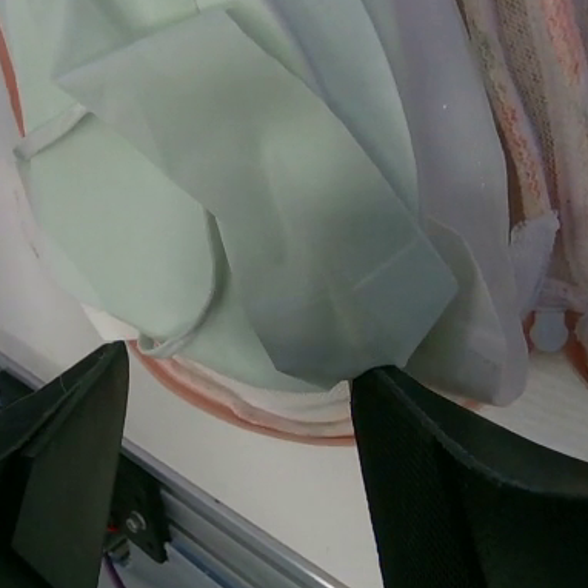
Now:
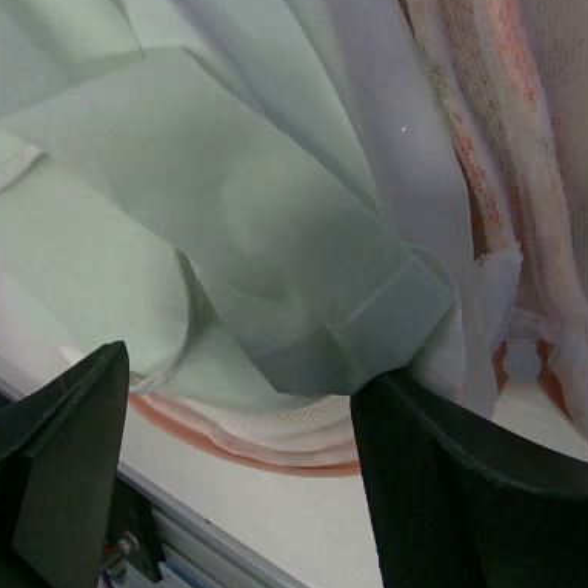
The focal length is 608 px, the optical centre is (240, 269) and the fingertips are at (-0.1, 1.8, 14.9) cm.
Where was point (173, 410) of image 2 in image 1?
[192, 379]
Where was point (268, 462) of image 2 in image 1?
[289, 432]
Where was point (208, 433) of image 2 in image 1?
[228, 403]
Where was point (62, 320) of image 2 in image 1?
[90, 280]
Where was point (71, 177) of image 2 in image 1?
[113, 136]
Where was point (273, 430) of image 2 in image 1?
[291, 401]
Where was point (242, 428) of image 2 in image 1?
[261, 399]
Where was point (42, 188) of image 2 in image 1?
[84, 147]
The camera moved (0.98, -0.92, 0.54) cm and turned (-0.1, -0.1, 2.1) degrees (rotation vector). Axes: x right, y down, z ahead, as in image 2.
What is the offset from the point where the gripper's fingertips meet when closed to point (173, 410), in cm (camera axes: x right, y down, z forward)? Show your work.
Same point in image 1: (192, 379)
Lens distortion: small
Corrected for the turn = (192, 379) rotated by (0.1, 0.1, -2.1) degrees = (197, 380)
Parallax in y = 380 - 410 = -30 px
Pixels from centre = 380 - 269 = 111 px
Depth = (focal length × move down - pixels from centre × move ahead) / parallax = (608 × (-0.92) - 111 × 0.54) / (-30) = (-559.36 - 59.94) / (-30) = -619.3 / (-30) = 20.6 cm
Right of the camera = (x - centre x) × depth / focal length = (173 - 240) × 20.6 / 608 = -2.3 cm
Down from the camera = (y - centre y) × depth / focal length = (410 - 269) × 20.6 / 608 = 4.8 cm
From the fingertips = (right, down, depth) - fingertips = (-2.3, 4.8, 20.6) - (-0.1, 1.8, 14.9) = (-2.2, 3.0, 5.7) cm
Between the fingers? no
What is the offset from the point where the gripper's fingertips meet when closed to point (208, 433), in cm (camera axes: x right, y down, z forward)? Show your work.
Same point in image 1: (228, 403)
Lens distortion: small
Corrected for the turn = (228, 403) rotated by (0.1, 0.1, -2.1) degrees = (234, 402)
Parallax in y = 402 - 433 = -31 px
Pixels from centre = 402 - 269 = 133 px
Depth = (focal length × move down - pixels from centre × move ahead) / parallax = (608 × (-0.92) - 133 × 0.54) / (-31) = (-559.36 - 71.82) / (-31) = -631.18 / (-31) = 20.4 cm
Right of the camera = (x - centre x) × depth / focal length = (208 - 240) × 20.4 / 608 = -1.1 cm
Down from the camera = (y - centre y) × depth / focal length = (433 - 269) × 20.4 / 608 = 5.5 cm
From the fingertips = (right, down, depth) - fingertips = (-1.1, 5.5, 20.4) - (-0.1, 1.8, 14.9) = (-1.0, 3.7, 5.5) cm
Between the fingers? no
